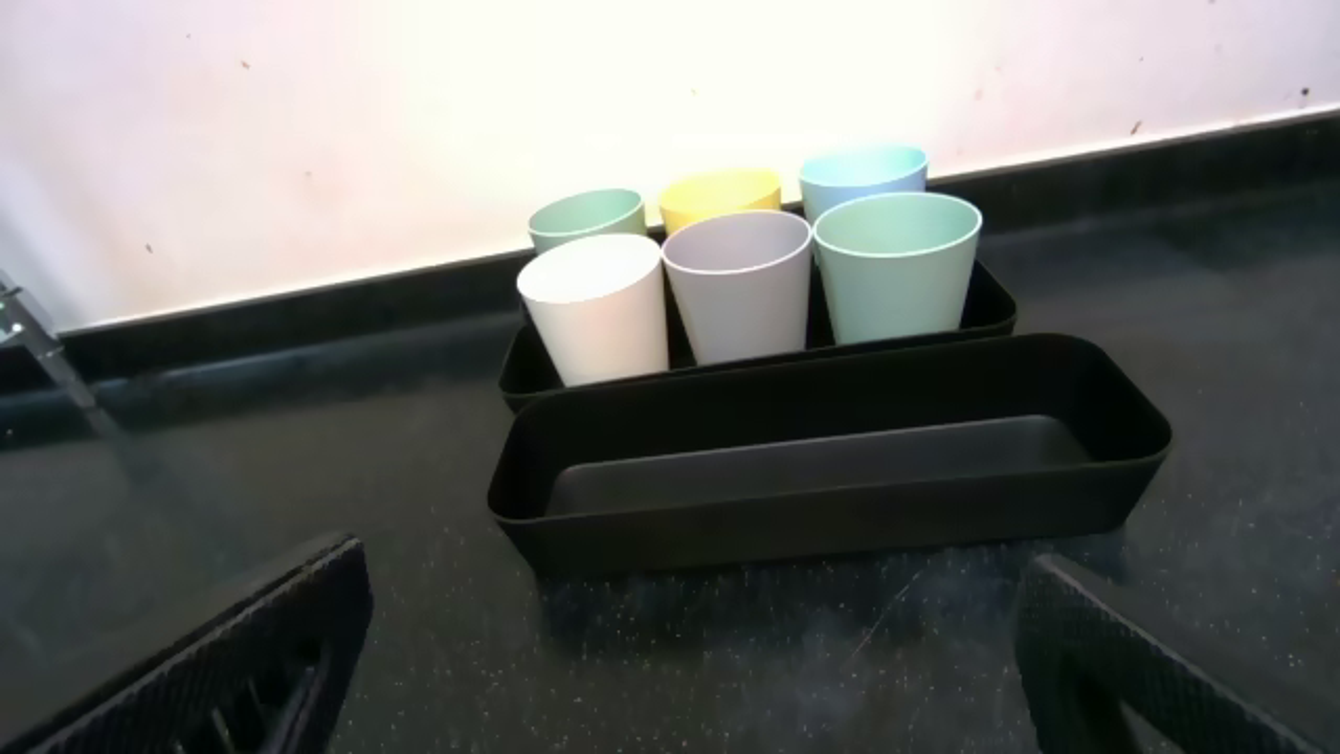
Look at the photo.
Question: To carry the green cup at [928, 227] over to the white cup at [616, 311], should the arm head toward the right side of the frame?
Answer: no

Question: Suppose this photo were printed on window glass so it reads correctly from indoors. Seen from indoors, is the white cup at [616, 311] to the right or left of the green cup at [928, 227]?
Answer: left

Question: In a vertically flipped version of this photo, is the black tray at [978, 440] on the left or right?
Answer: right

